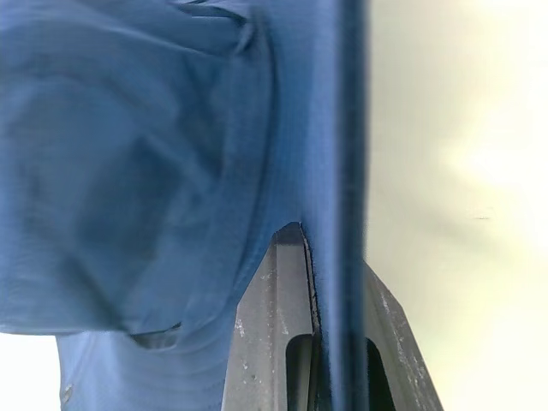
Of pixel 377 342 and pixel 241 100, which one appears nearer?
pixel 377 342

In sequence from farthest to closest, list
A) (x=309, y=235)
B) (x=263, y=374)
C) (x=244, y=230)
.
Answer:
1. (x=244, y=230)
2. (x=309, y=235)
3. (x=263, y=374)

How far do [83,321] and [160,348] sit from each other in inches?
1.40

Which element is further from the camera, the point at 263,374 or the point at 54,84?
the point at 54,84

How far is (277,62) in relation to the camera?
117 mm

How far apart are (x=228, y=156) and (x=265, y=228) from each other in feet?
0.099

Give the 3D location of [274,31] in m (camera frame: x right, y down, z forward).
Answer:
(0.000, -0.061, 0.116)

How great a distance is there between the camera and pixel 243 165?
0.403 feet

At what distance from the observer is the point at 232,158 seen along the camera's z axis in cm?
12.4

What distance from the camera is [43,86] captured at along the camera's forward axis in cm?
9.4

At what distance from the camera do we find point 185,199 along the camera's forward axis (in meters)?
0.122

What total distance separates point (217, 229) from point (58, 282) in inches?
2.10

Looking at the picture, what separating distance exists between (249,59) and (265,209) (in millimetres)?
55

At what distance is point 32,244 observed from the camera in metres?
0.099

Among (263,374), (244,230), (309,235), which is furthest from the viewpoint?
(244,230)

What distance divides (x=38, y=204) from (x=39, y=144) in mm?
17

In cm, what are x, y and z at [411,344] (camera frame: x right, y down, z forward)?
(2.6, 2.6, 6.3)

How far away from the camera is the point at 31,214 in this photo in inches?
3.81

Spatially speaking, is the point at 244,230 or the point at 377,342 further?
the point at 244,230

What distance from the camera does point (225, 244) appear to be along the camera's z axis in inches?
4.85

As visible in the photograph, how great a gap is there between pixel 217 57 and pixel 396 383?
0.115 meters

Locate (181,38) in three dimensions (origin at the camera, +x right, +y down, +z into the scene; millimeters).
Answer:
(-33, -60, 120)

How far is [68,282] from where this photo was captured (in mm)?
108
